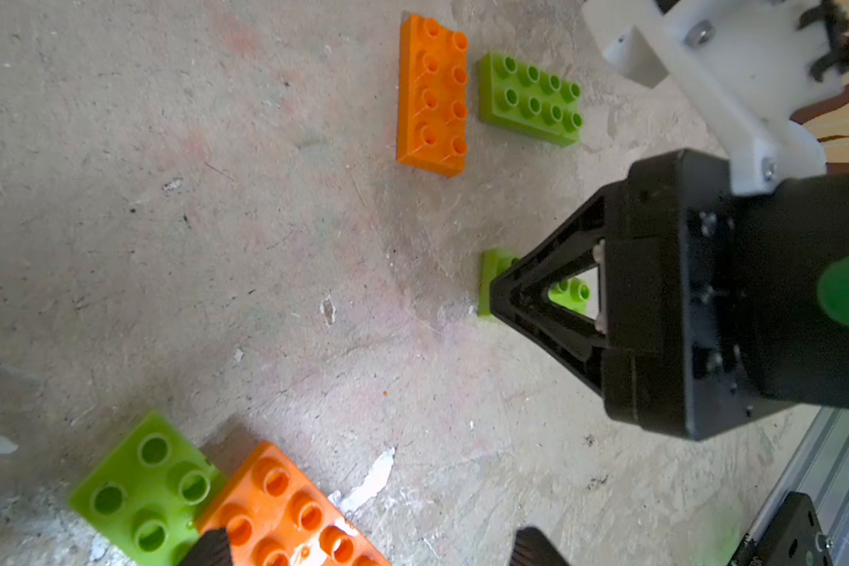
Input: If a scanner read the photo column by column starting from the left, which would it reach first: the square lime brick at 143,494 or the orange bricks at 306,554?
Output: the square lime brick
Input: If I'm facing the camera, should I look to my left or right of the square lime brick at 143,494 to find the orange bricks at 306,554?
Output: left
